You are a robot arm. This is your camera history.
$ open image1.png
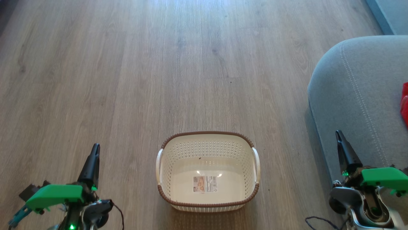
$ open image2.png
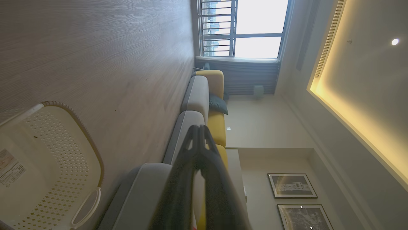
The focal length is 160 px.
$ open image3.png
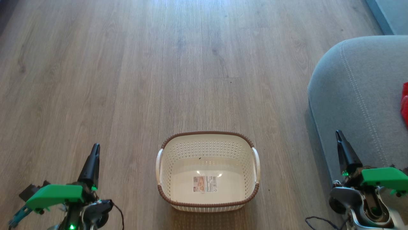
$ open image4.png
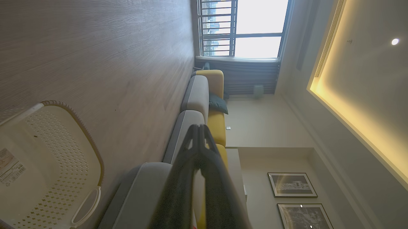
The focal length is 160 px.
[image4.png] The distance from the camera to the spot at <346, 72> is 274 centimeters.
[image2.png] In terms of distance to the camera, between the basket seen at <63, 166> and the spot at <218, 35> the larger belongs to the spot at <218, 35>.
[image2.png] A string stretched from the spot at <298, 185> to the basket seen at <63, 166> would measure 320 centimeters.
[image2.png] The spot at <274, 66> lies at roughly 374 centimeters from the camera.
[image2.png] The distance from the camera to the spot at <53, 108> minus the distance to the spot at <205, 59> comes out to -333 centimeters.
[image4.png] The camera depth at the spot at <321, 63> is 319 centimeters.
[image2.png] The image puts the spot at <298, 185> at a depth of 263 centimeters.
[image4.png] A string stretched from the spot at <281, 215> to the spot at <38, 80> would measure 292 centimeters.
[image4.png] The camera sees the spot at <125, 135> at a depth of 86 centimeters.
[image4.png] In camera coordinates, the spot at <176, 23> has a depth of 202 centimeters.
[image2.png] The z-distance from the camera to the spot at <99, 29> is 67 centimeters.
